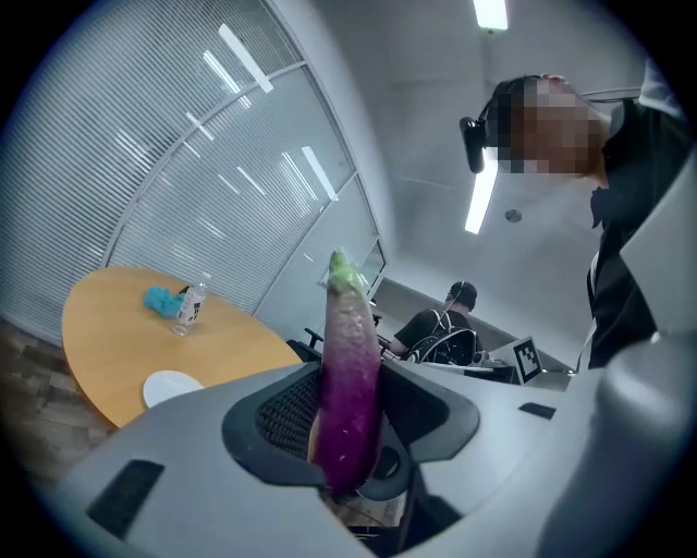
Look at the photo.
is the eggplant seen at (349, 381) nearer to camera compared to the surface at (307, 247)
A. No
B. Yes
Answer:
B. Yes
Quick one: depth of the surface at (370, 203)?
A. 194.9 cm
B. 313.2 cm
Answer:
A. 194.9 cm
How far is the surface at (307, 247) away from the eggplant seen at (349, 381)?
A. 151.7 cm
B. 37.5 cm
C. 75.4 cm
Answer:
A. 151.7 cm
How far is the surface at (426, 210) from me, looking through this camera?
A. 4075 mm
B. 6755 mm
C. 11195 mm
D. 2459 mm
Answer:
D. 2459 mm
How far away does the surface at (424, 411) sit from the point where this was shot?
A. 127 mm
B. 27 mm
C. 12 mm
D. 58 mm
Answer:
D. 58 mm
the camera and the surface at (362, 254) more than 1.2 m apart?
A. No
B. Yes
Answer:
B. Yes
